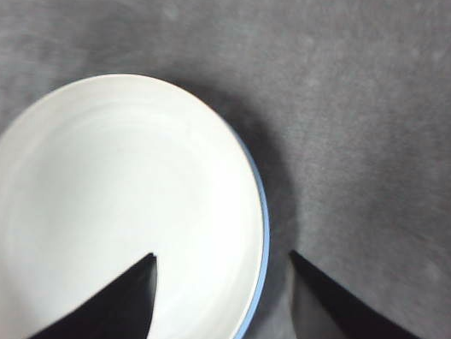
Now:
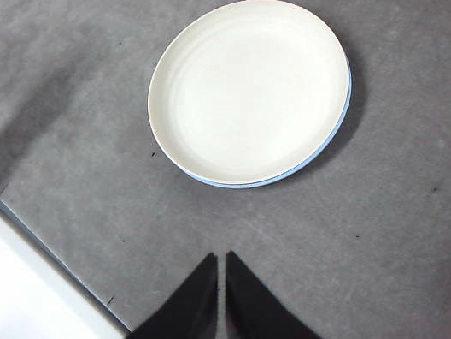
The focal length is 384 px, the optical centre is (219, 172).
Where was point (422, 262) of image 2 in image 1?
out of view
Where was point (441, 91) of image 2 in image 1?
[409, 174]
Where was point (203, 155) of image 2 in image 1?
out of view
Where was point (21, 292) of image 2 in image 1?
out of view
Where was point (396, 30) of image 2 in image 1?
[317, 77]
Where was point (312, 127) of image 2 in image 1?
[226, 271]
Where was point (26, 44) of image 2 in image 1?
out of view
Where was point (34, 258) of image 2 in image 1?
out of view
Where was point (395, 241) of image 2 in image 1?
out of view
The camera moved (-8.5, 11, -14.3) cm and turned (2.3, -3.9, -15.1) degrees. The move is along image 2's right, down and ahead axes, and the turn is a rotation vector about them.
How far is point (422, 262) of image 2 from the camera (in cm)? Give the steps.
Match in image 1: out of view, so can't triangulate
Estimated depth ≈ 30.3 cm
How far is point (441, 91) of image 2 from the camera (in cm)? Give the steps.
Match in image 1: (409, 174)
Lens distortion: small
With the camera's turn undone = (409, 174) rotated by (-2.3, 3.9, 15.1) degrees = (434, 245)
Parallax in y = 245 - 91 = 154 px
Pixels from centre = 245 - 172 = 73 px
Depth = (focal length × move down - pixels from centre × move ahead) / parallax = (384 × 11 - 73 × (-14.3)) / 154 = (4224 - (-1043.9)) / 154 = 5267.9 / 154 = 34.2 cm
